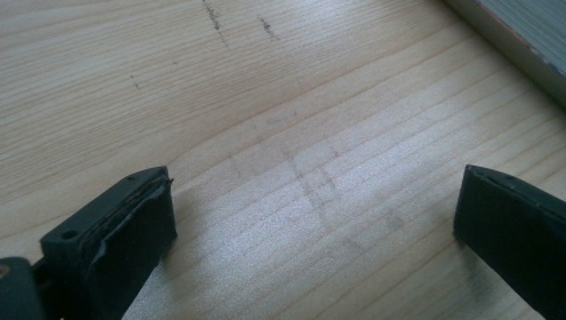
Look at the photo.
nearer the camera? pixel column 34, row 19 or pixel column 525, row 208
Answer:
Pixel column 525, row 208.
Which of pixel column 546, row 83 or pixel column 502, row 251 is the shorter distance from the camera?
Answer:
Pixel column 502, row 251.
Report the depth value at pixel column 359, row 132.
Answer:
11.2 cm.
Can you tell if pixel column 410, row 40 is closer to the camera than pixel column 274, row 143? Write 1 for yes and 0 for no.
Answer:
0
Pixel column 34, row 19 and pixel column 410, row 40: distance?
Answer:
18.1 cm.
